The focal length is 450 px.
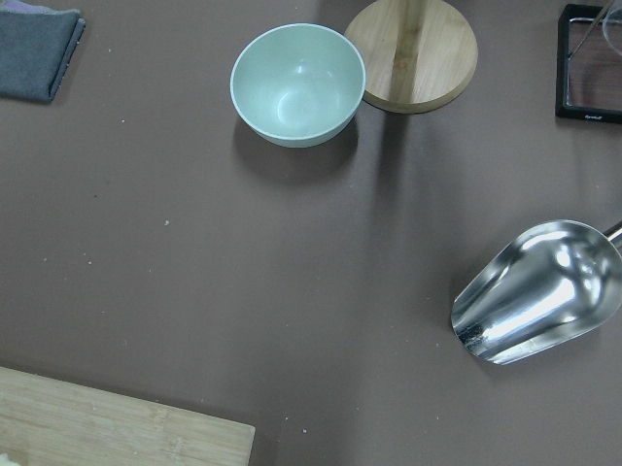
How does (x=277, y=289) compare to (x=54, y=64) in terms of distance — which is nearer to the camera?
(x=277, y=289)

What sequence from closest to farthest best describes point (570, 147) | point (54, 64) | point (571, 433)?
1. point (571, 433)
2. point (570, 147)
3. point (54, 64)

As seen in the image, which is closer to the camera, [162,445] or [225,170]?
[162,445]

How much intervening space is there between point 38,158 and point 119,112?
0.10m

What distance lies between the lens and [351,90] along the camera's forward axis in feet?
1.51

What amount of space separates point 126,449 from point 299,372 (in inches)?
6.47

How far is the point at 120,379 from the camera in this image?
427 millimetres

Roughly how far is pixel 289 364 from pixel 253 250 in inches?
4.58

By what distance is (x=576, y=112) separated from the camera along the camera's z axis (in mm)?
455

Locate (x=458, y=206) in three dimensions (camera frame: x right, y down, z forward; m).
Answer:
(0.145, -0.025, 0.447)

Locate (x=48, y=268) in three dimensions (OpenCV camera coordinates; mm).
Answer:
(-274, 38, 466)

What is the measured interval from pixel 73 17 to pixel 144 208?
0.887 feet

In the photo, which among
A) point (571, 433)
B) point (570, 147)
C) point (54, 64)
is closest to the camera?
point (571, 433)

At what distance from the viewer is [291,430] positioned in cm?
40.1

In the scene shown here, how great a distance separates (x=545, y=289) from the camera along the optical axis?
0.39 meters

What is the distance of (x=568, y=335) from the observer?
377mm

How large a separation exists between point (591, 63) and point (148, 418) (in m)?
0.56

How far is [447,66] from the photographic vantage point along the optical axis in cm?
48.2

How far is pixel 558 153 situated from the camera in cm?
45.4

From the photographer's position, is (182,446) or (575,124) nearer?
(182,446)

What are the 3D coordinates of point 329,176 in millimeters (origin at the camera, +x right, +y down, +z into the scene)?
(18, -58, 469)

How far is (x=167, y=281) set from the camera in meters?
0.45

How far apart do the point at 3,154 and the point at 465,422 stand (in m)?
0.56
